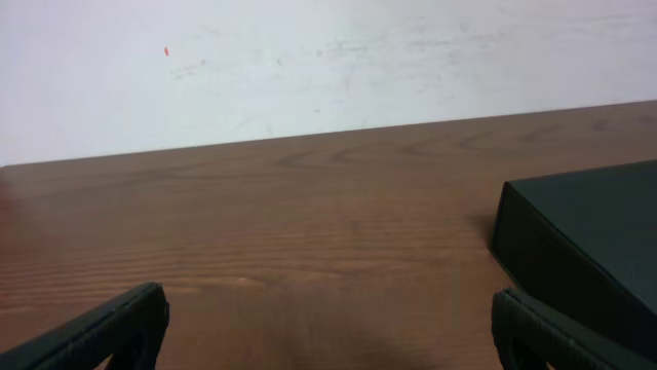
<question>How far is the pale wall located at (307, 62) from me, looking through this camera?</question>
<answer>~54.1 centimeters</answer>
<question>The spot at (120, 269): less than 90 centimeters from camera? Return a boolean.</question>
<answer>true</answer>
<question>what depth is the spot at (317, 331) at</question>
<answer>~27.5 centimeters</answer>
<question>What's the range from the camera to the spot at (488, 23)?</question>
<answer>~53.1 centimeters</answer>
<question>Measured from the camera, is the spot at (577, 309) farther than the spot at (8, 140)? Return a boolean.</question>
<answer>false</answer>
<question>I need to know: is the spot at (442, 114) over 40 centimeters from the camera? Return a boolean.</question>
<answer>true</answer>
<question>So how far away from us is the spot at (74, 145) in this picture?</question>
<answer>~59.4 centimeters</answer>
